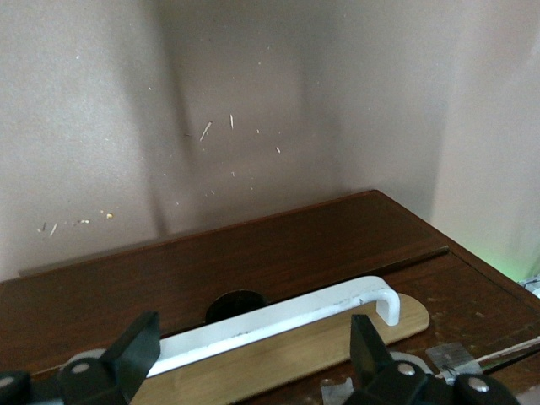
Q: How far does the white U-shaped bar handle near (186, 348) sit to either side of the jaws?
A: 1.1in left.
